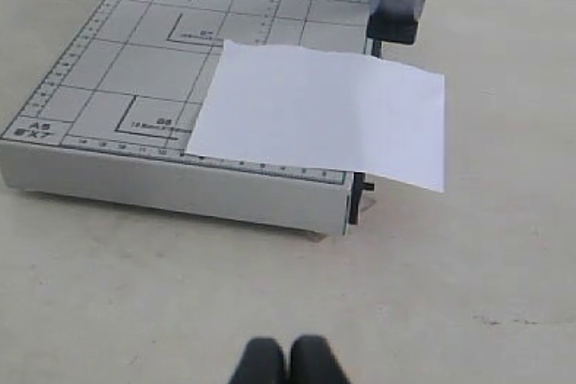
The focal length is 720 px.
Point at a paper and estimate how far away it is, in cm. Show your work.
Location: (284, 105)
Edge pixels: (207, 94), (443, 129)
Apparent size = √((443 − 207)² + (129 − 94)²) = 239 px
Real size ≈ 12.9 cm
Depth = focal length × real size ÷ apparent size = 720 × 12.9 ÷ 239 = 38.9 cm
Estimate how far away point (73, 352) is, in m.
0.313
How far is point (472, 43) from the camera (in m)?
0.514
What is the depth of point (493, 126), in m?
0.441
